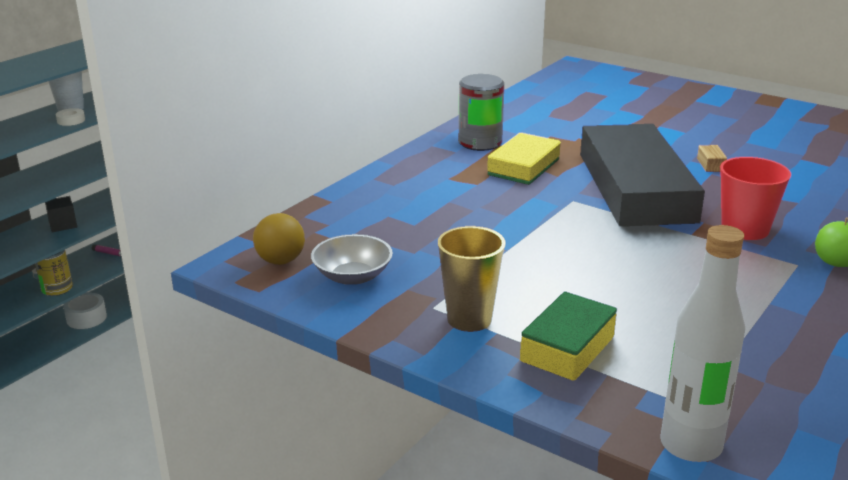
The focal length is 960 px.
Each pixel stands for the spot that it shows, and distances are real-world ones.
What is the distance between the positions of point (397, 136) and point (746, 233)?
64.9 cm

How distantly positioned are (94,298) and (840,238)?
191.5 cm

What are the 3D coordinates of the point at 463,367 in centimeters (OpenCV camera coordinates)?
(4.3, 14.0, 104.6)

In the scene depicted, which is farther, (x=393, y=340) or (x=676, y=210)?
(x=676, y=210)

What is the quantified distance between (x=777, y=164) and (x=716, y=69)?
3.132 metres

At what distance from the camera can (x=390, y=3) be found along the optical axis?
156.8 cm

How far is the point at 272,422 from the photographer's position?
5.293ft

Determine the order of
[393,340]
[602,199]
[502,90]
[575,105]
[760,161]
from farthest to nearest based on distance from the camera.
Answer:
[575,105], [502,90], [602,199], [760,161], [393,340]

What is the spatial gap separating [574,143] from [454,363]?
0.659m

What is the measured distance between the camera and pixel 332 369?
172.1cm

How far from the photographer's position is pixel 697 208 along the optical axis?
1.329 meters

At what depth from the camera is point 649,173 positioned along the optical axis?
136.6 cm

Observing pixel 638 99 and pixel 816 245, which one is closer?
pixel 816 245

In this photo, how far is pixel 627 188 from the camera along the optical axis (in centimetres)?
132.3

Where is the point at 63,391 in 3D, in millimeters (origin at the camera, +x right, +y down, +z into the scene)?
(-845, 355, 2239)

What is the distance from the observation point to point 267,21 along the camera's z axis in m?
1.344

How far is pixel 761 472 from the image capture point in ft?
2.945
